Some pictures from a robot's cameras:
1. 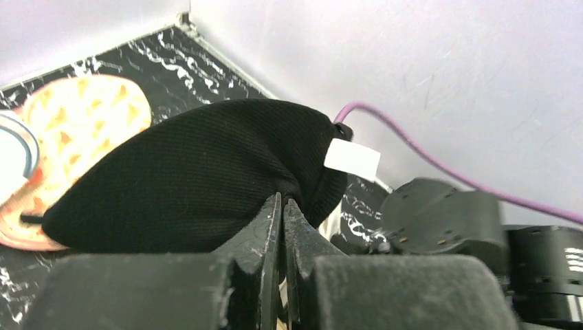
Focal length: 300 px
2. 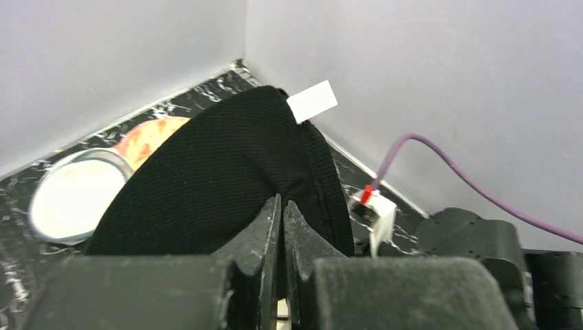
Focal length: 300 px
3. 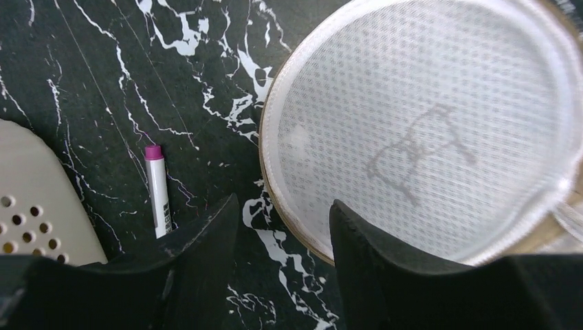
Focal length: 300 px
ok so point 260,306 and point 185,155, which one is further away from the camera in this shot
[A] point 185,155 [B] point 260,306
B
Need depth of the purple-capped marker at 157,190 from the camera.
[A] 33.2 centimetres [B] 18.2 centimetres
B
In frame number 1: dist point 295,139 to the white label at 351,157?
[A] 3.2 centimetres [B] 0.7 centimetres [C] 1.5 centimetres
A
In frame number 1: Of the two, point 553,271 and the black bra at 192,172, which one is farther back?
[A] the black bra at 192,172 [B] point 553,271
B
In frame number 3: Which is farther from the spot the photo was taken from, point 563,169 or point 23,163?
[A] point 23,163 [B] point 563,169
A
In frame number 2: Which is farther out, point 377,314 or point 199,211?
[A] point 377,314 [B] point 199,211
B
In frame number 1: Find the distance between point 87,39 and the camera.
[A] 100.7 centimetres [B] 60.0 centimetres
B
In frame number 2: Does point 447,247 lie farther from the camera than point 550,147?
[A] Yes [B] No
B
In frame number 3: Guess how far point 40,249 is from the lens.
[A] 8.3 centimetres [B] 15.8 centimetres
B
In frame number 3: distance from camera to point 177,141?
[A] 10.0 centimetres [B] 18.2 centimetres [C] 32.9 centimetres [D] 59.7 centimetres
B
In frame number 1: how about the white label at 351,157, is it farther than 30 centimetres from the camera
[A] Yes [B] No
B
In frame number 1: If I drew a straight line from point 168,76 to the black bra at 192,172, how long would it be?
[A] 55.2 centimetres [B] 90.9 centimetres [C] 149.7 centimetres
A
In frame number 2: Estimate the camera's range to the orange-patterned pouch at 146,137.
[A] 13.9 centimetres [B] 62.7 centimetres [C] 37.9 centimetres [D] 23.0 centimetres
B
